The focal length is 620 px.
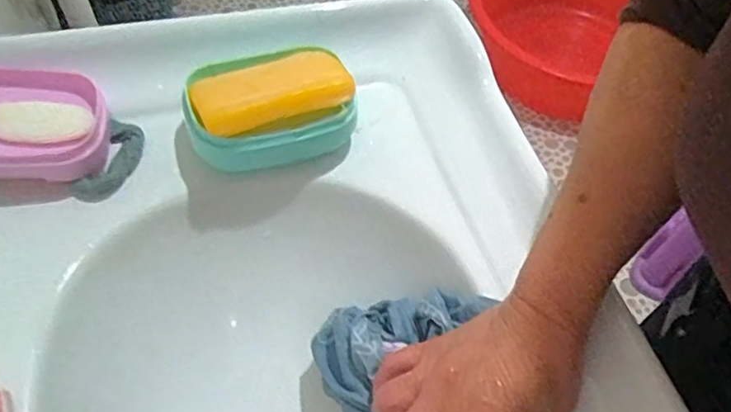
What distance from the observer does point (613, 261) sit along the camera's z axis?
342 mm

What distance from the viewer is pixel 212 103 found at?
1.326 feet

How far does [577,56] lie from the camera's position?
1602 millimetres

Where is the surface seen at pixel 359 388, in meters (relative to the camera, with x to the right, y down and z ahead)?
(-0.004, 0.120, 0.404)

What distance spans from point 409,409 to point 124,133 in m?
0.278

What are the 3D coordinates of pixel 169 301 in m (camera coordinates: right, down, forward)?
(-0.139, 0.068, 0.437)

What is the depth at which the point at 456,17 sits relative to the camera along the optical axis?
0.511 metres

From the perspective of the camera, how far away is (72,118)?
426mm

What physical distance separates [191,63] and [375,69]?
14.6 cm

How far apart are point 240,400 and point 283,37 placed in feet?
0.925

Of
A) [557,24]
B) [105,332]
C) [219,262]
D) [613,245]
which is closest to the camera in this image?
[613,245]

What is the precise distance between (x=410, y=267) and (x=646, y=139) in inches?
8.58

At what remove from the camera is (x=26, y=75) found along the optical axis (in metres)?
0.429

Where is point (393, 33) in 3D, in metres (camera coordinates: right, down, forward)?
(0.023, -0.143, 0.511)

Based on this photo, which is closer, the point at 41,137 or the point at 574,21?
the point at 41,137

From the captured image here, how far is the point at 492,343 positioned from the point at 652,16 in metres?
0.200

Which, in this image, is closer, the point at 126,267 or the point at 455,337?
the point at 455,337

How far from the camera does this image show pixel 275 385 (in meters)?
0.462

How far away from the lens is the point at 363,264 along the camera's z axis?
0.489 metres

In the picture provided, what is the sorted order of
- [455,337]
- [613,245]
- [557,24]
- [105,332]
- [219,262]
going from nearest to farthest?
[613,245] < [455,337] < [105,332] < [219,262] < [557,24]

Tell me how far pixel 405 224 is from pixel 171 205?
0.180 m

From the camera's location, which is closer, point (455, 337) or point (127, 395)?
point (455, 337)

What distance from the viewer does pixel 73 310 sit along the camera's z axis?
40.2 cm
